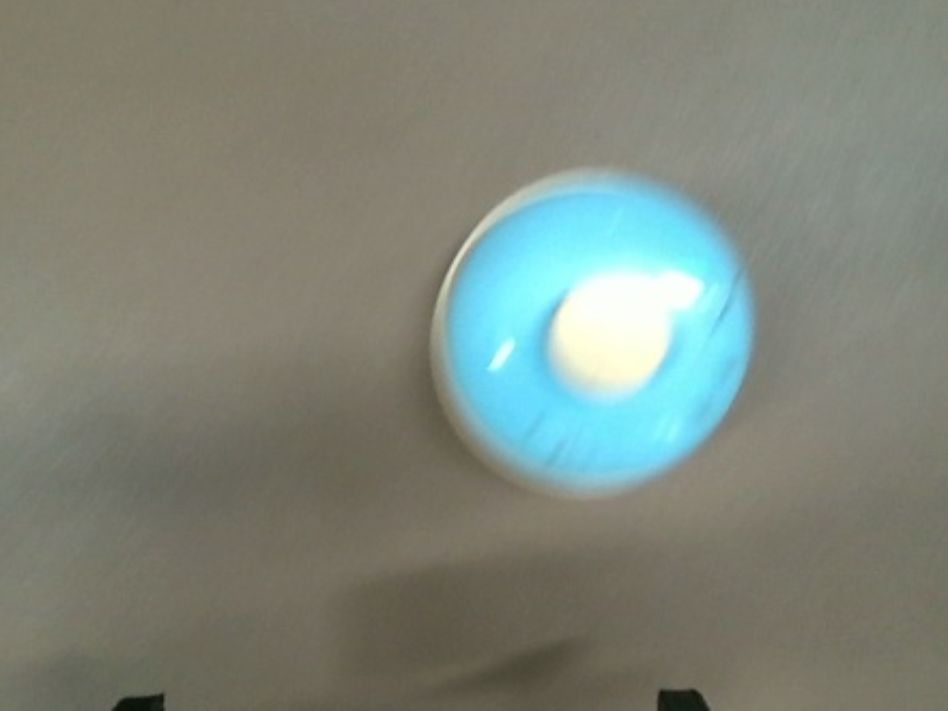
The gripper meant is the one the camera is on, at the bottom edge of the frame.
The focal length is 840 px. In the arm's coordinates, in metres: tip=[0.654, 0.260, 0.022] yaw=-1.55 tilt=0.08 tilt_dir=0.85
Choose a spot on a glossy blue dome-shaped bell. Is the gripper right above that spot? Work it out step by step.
Glossy blue dome-shaped bell: at (594, 321)
Going straight down, the gripper lands at: (424, 662)
Offset right in the picture ≈ 0.034 m
Offset up in the picture ≈ 0.075 m
Picture right, in the arm's axes = (cos(yaw), sin(yaw)) = (cos(-1.55), sin(-1.55)) = (0.021, -1.000)
Picture up, in the arm's axes = (-sin(yaw), cos(yaw)) = (1.000, 0.021)
Move = offset right × picture right + offset up × picture up = 0.034 × (0.021, -1.000) + 0.075 × (1.000, 0.021) = (0.076, -0.032) m
Goal = tip + move = (0.654, 0.260) + (0.076, -0.032) = (0.730, 0.228) m
Length of the move = √(0.076² + (-0.032)²) = 0.082 m
Lined up (within 0.02 m)? 0.082 ≥ 0.02, so no
